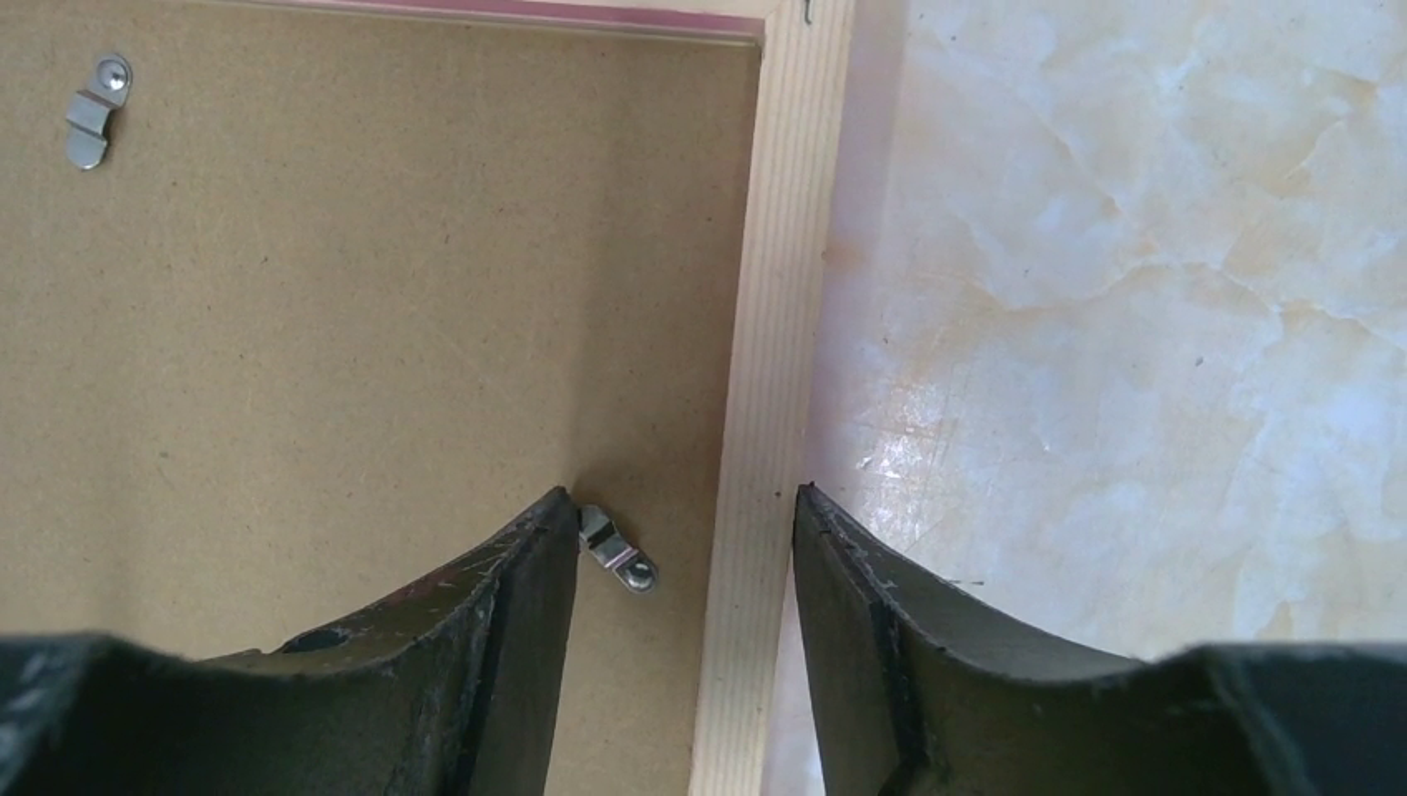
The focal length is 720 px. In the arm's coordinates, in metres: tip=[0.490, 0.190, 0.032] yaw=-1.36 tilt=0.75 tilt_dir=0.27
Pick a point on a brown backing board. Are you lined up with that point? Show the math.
Brown backing board: at (369, 297)
Going straight down, the gripper lands at: (687, 492)
Offset right in the image ≈ -0.069 m
Offset up in the image ≈ 0.042 m
Image right, in the arm's axes = (cos(yaw), sin(yaw)) = (cos(-1.36), sin(-1.36)) = (0.209, -0.978)
Image up, in the arm's axes = (-sin(yaw), cos(yaw)) = (0.978, 0.209)
Move = offset right × image right + offset up × image up = -0.069 × (0.209, -0.978) + 0.042 × (0.978, 0.209) = (0.027, 0.076) m
Target = tip + move = (0.490, 0.190) + (0.027, 0.076) = (0.517, 0.266) m
Length of the move = √(0.027² + 0.076²) = 0.081 m
Lined up (within 0.02 m)? 0.081 ≥ 0.02, so no
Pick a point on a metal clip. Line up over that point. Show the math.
Metal clip: at (100, 98)
Going straight down, the gripper lands at: (687, 492)
Offset right in the image ≈ -0.124 m
Offset up in the image ≈ 0.083 m
Image right, in the arm's axes = (cos(yaw), sin(yaw)) = (cos(-1.36), sin(-1.36)) = (0.209, -0.978)
Image up, in the arm's axes = (-sin(yaw), cos(yaw)) = (0.978, 0.209)
Move = offset right × image right + offset up × image up = -0.124 × (0.209, -0.978) + 0.083 × (0.978, 0.209) = (0.055, 0.139) m
Target = tip + move = (0.490, 0.190) + (0.055, 0.139) = (0.545, 0.329) m
Length of the move = √(0.055² + 0.139²) = 0.149 m
Lined up before the move (within 0.02 m)? 0.149 ≥ 0.02, so no
